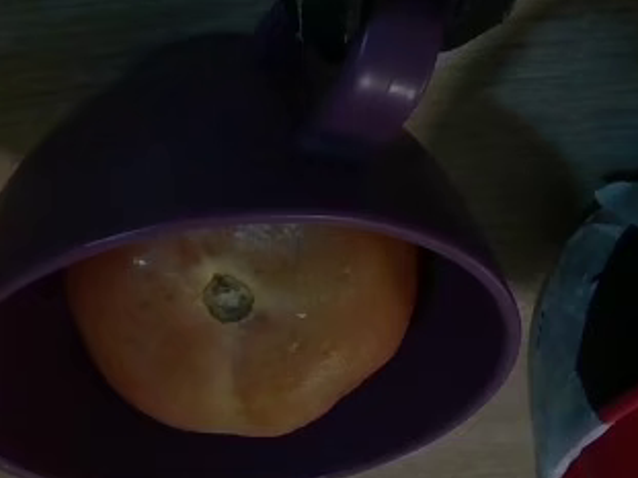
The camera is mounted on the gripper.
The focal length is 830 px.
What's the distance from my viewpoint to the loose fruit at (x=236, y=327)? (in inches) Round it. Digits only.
6
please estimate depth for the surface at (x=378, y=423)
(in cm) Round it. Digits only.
17
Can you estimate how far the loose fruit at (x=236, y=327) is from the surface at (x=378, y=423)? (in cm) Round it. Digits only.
4
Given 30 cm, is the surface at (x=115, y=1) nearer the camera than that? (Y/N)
Y
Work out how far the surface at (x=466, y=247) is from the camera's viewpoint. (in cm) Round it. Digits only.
12
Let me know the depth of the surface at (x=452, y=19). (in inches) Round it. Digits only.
3
